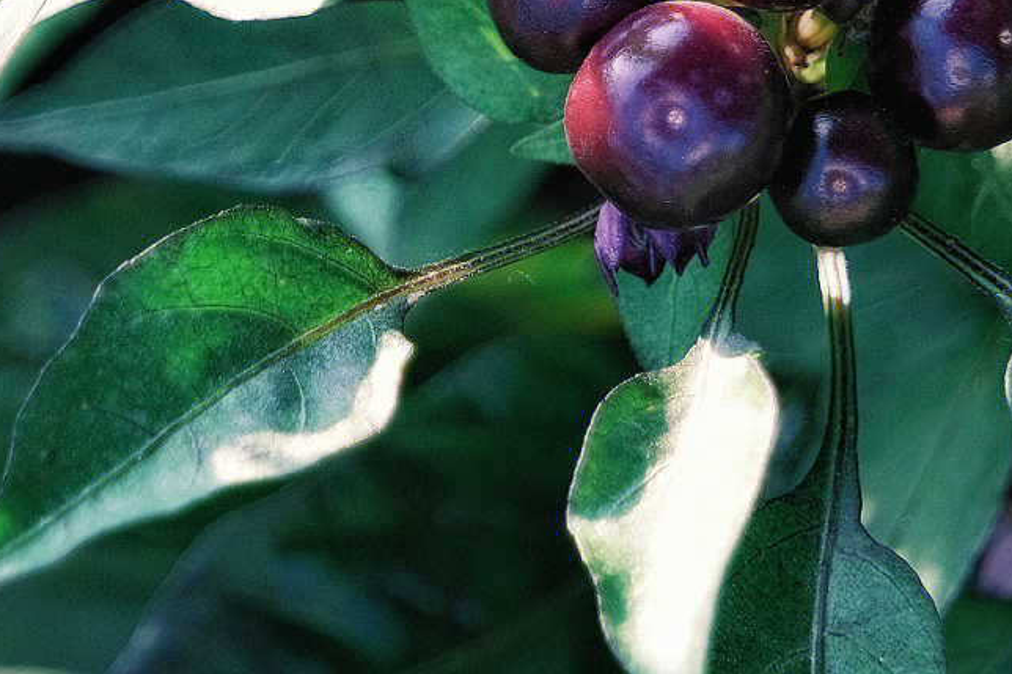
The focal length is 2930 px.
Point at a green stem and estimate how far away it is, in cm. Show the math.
Pixel: (838, 357)
Endpoints: (833, 252), (838, 472)
Size in the image = sqrt((838 - 833)^2 + (472 - 252)^2) = 220 px
True size: about 1.2 cm
Distance = focal length * true size / size in the image = 2930 * 1.2 / 220 = 16.0 cm
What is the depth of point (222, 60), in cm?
19.4
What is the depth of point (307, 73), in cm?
19.1
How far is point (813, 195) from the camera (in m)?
0.150
